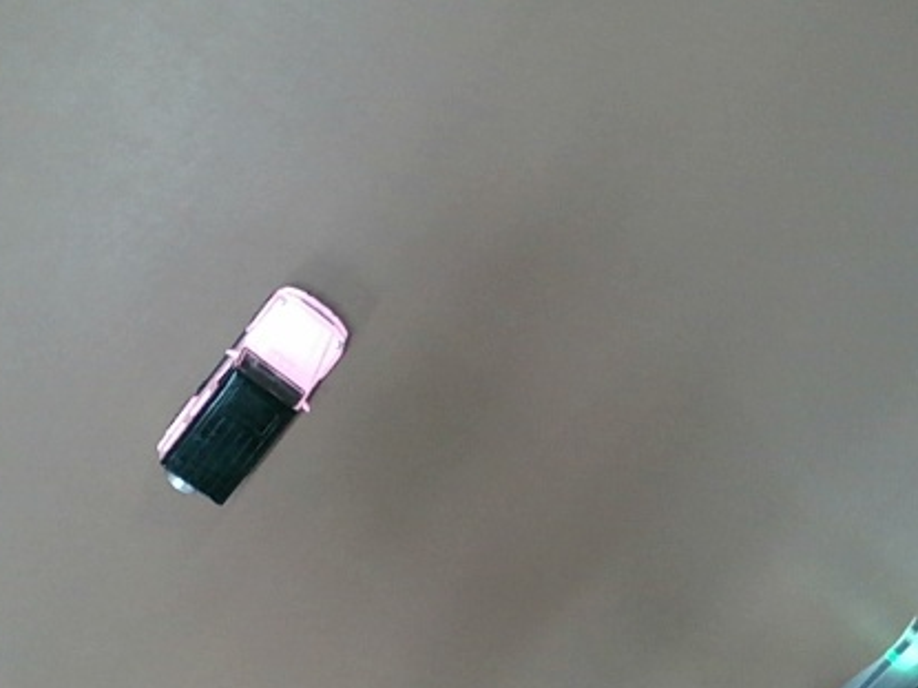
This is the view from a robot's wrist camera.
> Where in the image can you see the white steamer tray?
White steamer tray not found.
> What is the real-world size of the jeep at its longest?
132 mm.
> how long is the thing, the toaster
Not visible.
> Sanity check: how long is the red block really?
Can't see any red block.
